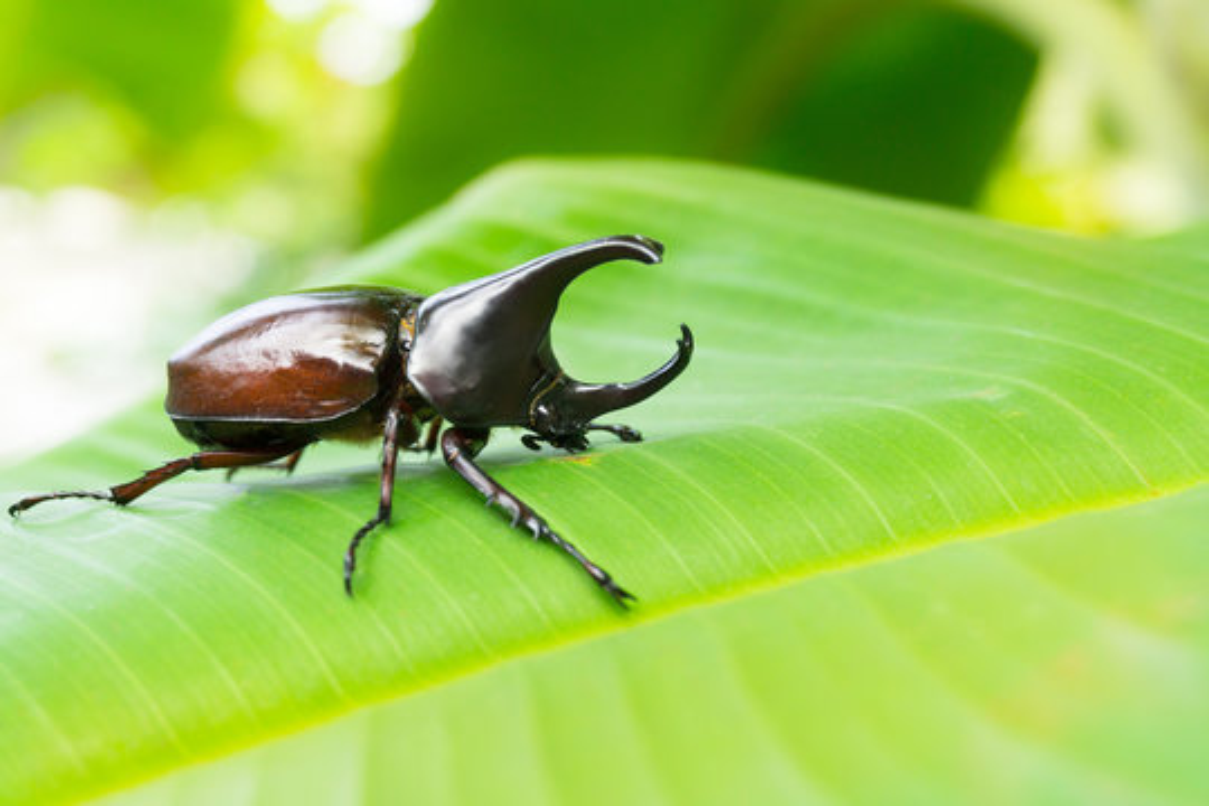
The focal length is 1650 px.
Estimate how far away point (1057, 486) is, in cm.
13.2
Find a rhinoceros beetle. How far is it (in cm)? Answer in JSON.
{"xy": [399, 383], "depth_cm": 15.8}
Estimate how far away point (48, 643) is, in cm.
12.5
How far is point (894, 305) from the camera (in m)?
0.167
